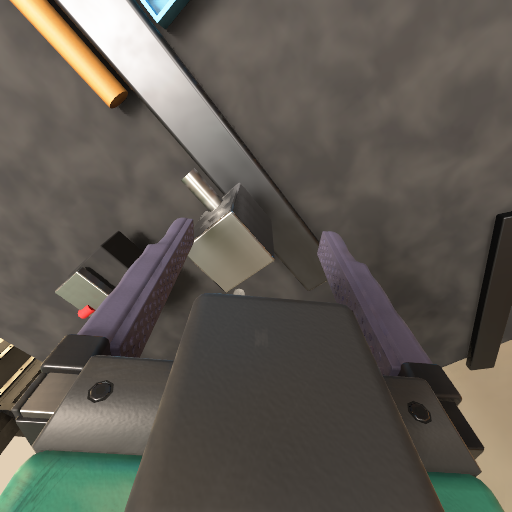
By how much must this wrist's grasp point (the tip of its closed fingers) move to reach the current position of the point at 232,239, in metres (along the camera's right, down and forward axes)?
(-0.018, 0.001, 0.018)

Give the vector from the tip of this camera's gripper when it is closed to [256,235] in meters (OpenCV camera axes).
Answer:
(0.000, -0.002, 0.022)

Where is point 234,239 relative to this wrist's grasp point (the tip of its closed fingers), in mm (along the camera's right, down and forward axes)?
(-16, 1, 18)

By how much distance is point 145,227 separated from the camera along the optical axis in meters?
0.314

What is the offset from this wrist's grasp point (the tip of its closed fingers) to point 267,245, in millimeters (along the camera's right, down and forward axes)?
(8, 4, 30)

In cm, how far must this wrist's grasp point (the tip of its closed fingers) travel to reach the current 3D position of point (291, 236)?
13.9

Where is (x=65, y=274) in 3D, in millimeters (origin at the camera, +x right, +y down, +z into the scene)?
(-254, 25, 349)

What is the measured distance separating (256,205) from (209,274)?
0.083 metres

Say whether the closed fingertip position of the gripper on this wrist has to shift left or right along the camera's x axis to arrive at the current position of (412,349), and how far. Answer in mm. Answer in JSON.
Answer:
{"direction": "right", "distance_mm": 50}

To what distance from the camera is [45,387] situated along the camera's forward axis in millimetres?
62

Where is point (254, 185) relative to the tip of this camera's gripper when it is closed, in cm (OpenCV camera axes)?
(-0.2, -6.1, 10.5)

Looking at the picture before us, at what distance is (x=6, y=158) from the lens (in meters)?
0.278

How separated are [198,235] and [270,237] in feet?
0.205

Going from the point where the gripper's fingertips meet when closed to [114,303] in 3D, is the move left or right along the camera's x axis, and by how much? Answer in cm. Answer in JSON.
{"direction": "left", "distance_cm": 4.9}

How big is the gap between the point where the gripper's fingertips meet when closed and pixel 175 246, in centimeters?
5.6

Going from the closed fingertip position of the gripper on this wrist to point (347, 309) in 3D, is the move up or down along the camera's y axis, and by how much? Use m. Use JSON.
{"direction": "down", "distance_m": 0.023}

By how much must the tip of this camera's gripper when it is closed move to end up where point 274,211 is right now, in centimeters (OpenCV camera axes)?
(1.9, -3.6, 11.9)

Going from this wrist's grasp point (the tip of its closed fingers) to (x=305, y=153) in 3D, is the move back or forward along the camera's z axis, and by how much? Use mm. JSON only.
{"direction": "forward", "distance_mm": 101}

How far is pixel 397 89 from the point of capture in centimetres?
24.1

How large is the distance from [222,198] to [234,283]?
0.083 meters
